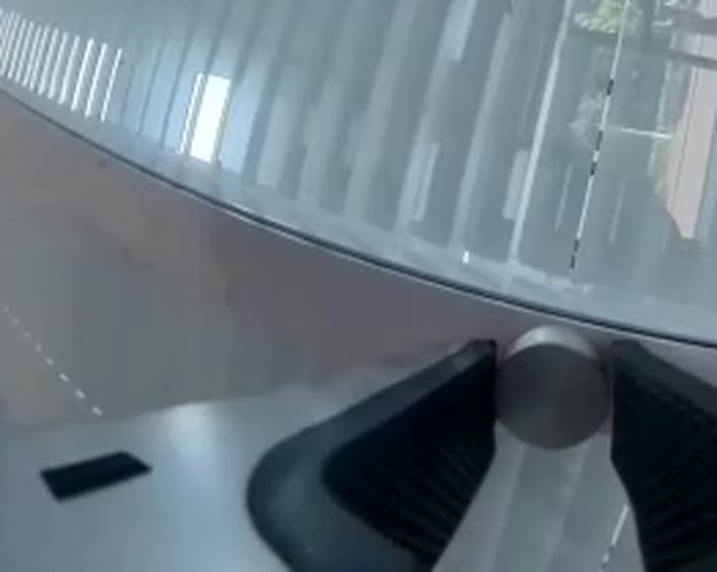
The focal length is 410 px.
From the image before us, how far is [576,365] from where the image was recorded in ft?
0.34

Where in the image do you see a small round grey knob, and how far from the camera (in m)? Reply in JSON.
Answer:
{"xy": [551, 381], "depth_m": 0.107}

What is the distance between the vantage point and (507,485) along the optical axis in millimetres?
160

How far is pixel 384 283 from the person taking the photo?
13.6 cm

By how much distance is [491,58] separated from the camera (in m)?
0.12

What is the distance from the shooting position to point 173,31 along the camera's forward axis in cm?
20.1

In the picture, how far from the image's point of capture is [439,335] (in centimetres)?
13.8

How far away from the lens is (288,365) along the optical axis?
0.19m

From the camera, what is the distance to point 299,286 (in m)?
0.15
